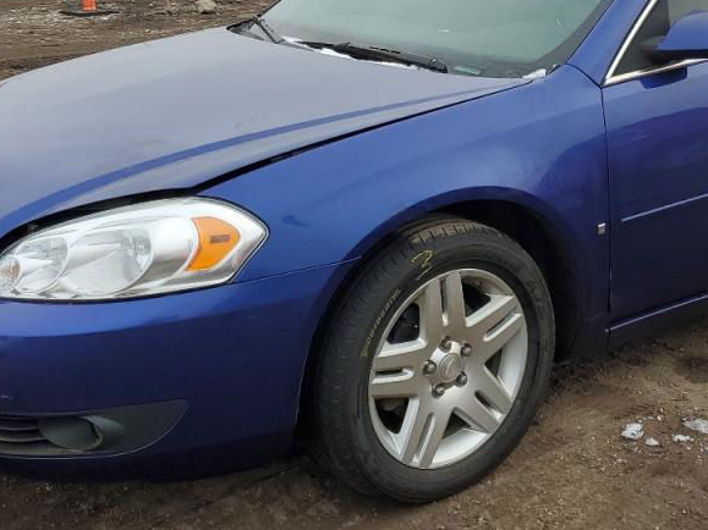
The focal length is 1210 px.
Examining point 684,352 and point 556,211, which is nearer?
point 556,211

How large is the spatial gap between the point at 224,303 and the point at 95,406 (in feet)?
1.14

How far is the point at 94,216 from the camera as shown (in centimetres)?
281

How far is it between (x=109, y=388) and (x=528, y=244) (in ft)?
3.94

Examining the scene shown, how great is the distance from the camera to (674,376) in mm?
3872

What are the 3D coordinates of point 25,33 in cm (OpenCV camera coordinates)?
(-310, -221, 1175)

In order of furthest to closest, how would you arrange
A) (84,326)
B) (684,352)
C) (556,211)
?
(684,352)
(556,211)
(84,326)

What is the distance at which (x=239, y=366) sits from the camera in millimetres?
2806

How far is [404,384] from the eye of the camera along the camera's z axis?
3051mm

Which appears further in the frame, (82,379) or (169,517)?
(169,517)

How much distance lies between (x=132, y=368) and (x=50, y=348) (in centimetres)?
18

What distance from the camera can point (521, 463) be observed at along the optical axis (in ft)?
11.2

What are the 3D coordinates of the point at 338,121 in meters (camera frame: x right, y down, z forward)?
(-0.04, -0.36, 3.05)

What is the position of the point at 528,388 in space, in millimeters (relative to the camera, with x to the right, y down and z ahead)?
(477, 338, 3291)

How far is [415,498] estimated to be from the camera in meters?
3.15

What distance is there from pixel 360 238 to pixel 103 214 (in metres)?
0.58

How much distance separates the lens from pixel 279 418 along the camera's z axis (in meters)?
2.91

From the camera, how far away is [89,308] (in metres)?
2.72

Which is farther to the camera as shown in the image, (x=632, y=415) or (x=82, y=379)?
(x=632, y=415)

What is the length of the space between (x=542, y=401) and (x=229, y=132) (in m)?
1.19

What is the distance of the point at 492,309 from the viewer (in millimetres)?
3136

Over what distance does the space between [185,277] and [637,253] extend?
4.43 feet

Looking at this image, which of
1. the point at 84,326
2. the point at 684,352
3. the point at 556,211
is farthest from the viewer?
the point at 684,352
